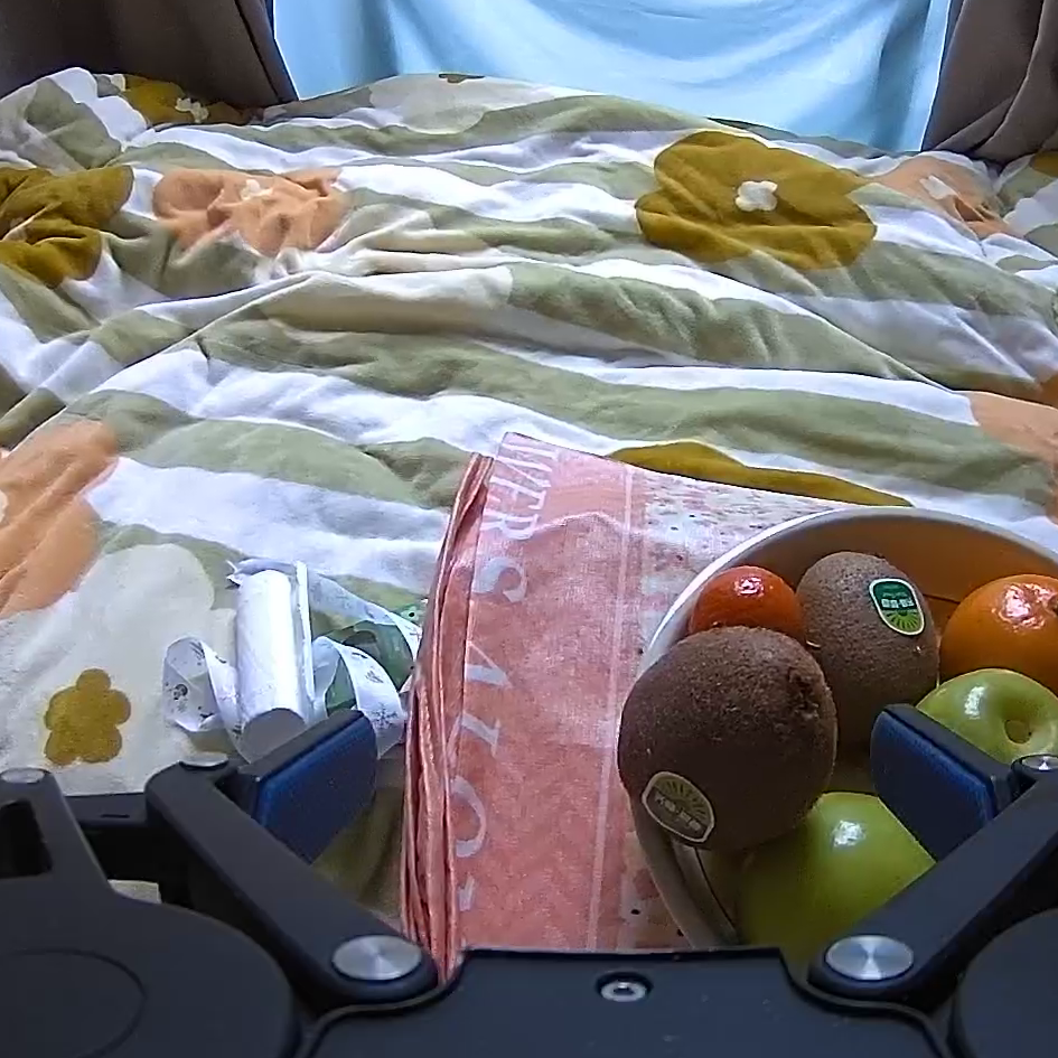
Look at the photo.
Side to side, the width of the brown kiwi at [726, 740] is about 5cm.
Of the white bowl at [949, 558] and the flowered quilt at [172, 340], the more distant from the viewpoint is the flowered quilt.
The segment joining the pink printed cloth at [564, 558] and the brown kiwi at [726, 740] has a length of 15cm.
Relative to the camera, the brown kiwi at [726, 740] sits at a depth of 17cm.
